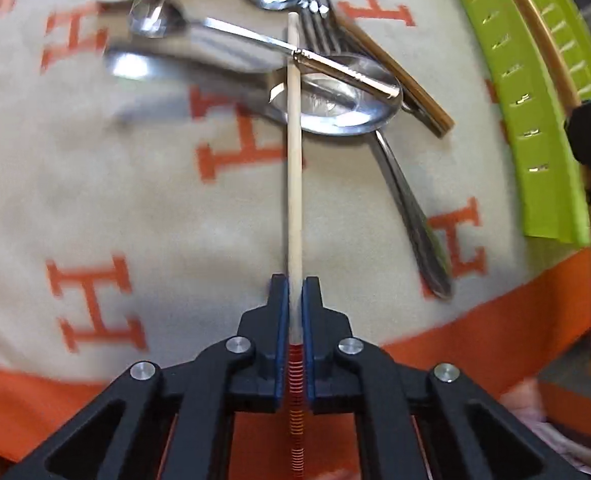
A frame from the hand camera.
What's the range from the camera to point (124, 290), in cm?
I'd say 13.4 cm.

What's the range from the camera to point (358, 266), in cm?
I'd say 15.3 cm.

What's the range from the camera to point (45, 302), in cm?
I'd say 12.5 cm.

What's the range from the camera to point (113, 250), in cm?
I'd say 13.3 cm.

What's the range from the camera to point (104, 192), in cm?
I'd say 13.1 cm.

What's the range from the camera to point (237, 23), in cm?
I'd say 14.0 cm.

